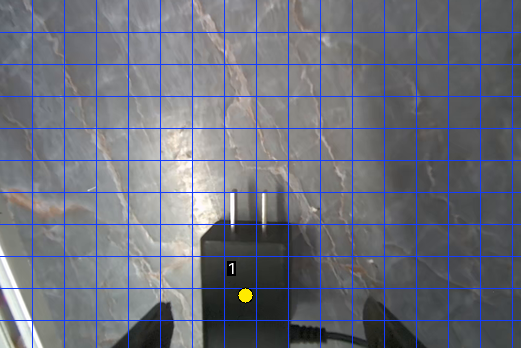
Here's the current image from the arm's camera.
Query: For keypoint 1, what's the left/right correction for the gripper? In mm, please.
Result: left: 7 millimeters
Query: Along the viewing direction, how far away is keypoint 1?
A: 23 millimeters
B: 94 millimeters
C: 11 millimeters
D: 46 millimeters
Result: B: 94 millimeters
